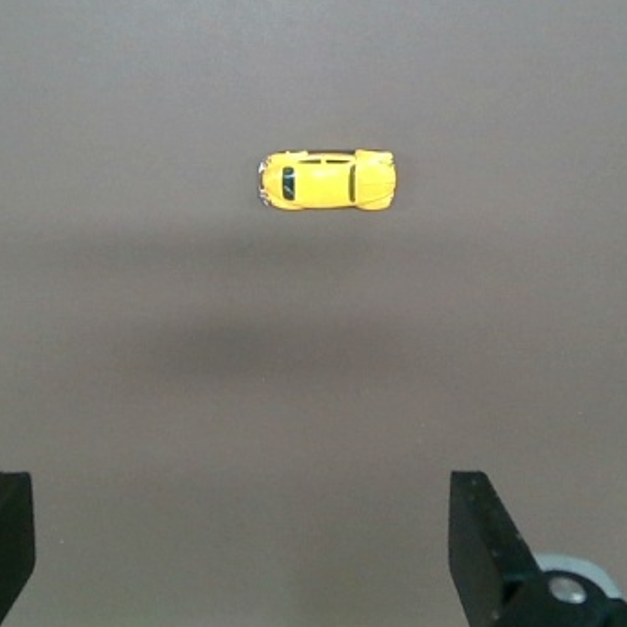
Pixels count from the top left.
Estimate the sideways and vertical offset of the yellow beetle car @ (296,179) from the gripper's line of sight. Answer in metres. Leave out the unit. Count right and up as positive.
[+0.02, +0.06]
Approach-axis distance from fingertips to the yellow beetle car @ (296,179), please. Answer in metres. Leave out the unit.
0.39
